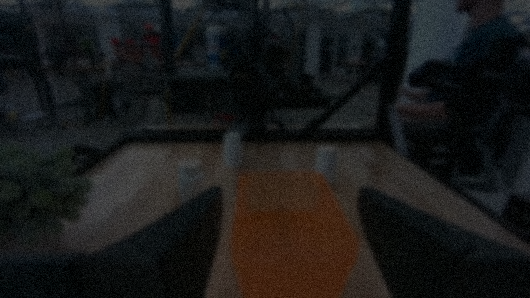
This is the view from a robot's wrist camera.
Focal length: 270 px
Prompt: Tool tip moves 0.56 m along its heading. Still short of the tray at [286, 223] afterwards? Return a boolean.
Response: false

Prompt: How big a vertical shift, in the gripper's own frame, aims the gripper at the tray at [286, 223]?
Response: 0.183 m down

